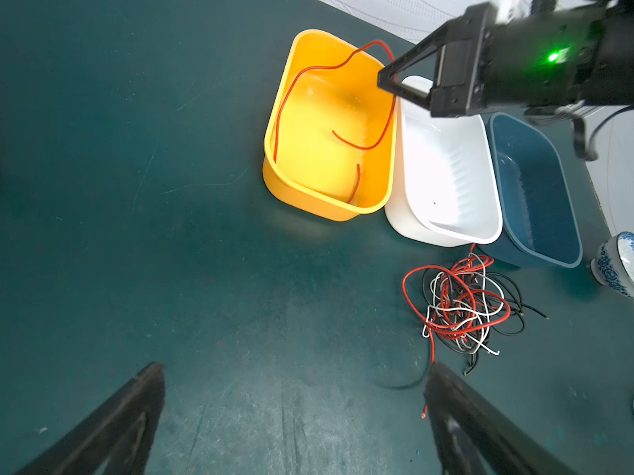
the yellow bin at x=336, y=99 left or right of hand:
right
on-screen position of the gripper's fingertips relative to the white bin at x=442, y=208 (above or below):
below
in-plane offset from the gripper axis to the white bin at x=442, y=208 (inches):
9.7 right, then 3.1 down
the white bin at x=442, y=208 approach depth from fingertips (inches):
13.3
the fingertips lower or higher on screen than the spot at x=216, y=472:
higher
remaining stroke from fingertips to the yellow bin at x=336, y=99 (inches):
16.1
